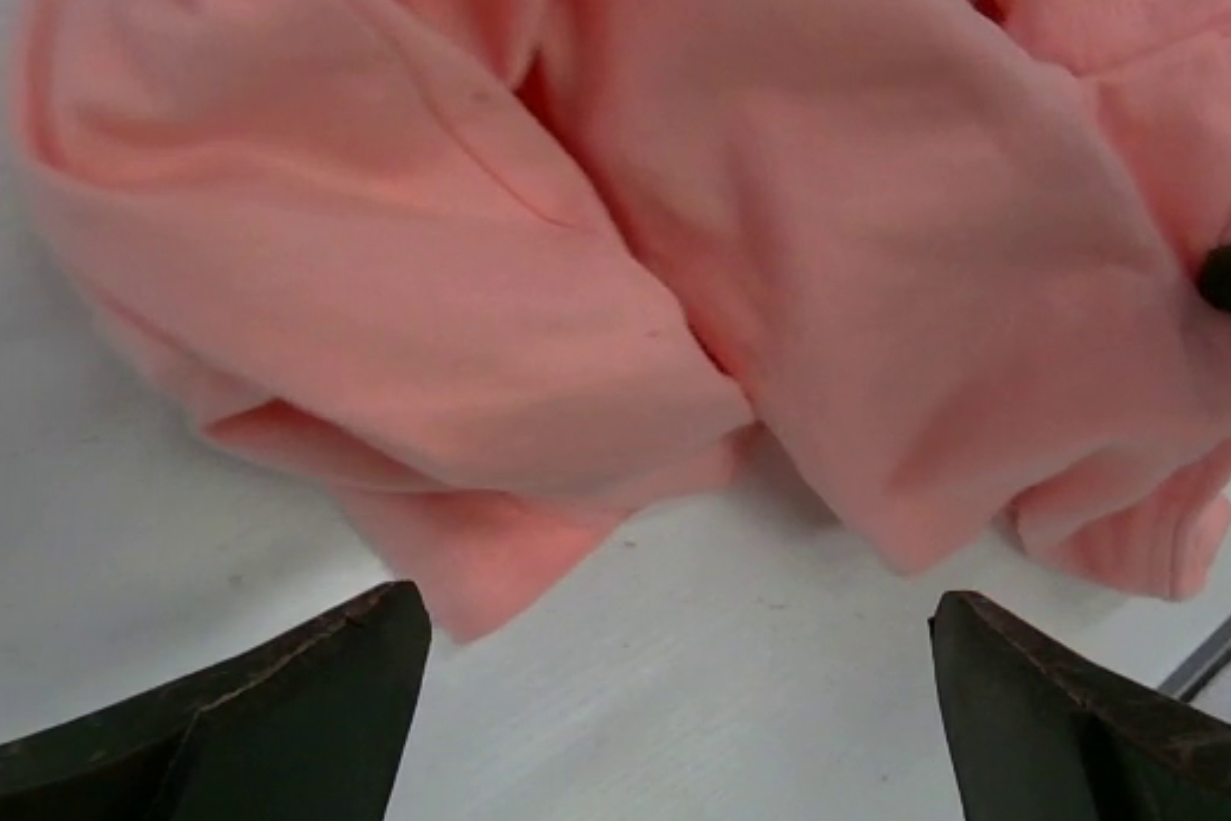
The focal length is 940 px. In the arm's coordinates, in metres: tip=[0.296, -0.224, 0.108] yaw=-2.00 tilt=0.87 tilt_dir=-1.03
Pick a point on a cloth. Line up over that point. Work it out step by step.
Cloth: pixel (475, 221)
Where the gripper would land: (511, 528)
Error right in the picture ≈ -0.017 m
Error up in the picture ≈ 0.061 m
Picture right, in the arm's axes = (cos(yaw), sin(yaw)) = (cos(-2.00), sin(-2.00)) = (-0.416, -0.909)
Picture up, in the arm's axes = (-sin(yaw), cos(yaw)) = (0.909, -0.416)
Move = error right × picture right + error up × picture up = -0.017 × (-0.416, -0.909) + 0.061 × (0.909, -0.416) = (0.063, -0.010) m
New position = tip + move = (0.296, -0.224) + (0.063, -0.010) = (0.359, -0.234) m
Length of the move = √(0.063² + (-0.010)²) = 0.064 m
Lined up before moving (within 0.02 m)? 0.064 ≥ 0.02, so no
